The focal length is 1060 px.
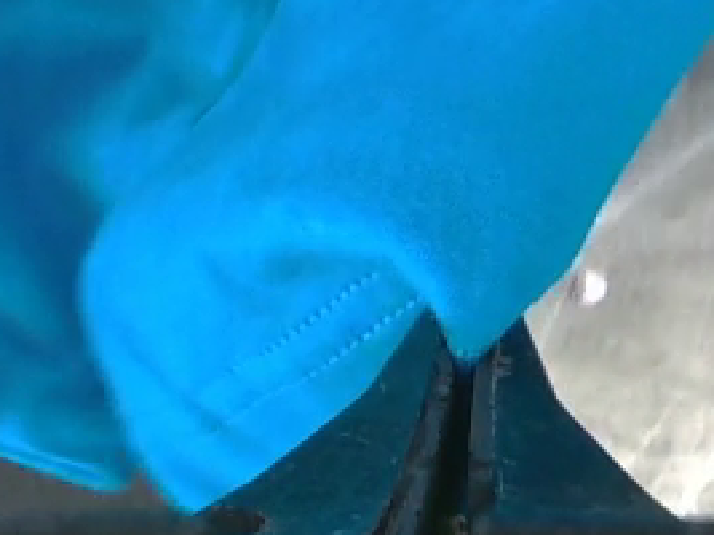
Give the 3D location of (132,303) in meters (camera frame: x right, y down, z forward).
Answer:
(-0.037, 0.006, 0.184)

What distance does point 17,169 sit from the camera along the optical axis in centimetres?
22.5

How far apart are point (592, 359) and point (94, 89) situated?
0.133 meters

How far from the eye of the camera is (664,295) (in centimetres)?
23.9

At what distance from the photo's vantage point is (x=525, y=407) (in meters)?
0.102

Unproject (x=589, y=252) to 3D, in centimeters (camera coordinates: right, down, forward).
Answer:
(5.5, -0.3, 24.3)

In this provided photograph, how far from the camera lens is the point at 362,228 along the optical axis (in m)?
0.143

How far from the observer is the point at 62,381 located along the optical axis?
20.8cm

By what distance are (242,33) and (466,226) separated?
126mm

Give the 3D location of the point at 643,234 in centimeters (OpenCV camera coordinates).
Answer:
(6.6, -0.8, 23.5)

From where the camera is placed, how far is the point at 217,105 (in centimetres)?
24.0

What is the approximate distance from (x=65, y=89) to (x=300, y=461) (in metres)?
0.171

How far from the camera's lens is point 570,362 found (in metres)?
0.257

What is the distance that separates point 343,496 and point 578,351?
0.180m

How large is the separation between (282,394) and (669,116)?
4.22 inches

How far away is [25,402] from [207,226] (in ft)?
0.206

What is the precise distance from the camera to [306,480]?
87mm

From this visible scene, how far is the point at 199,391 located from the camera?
0.593 feet
